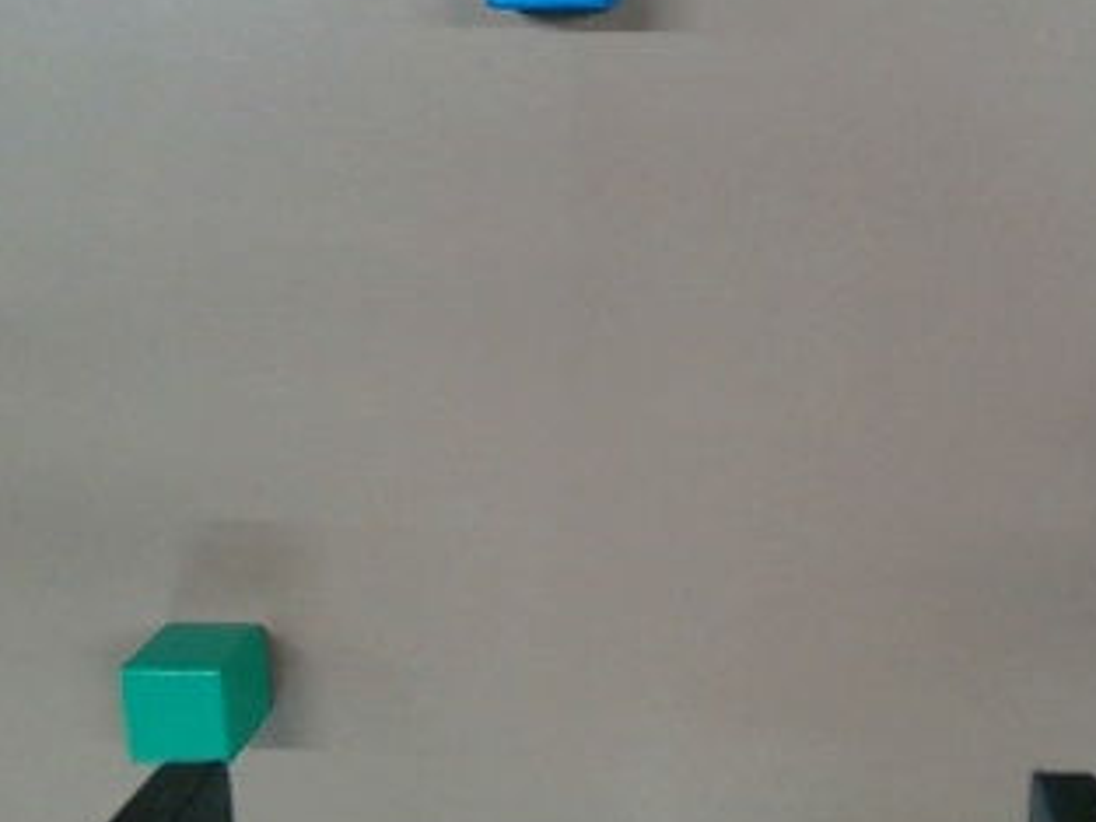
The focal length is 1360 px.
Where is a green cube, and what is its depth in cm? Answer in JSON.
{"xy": [194, 694], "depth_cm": 61.6}
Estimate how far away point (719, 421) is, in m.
0.629
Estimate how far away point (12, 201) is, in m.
0.623
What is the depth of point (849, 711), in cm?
65.6
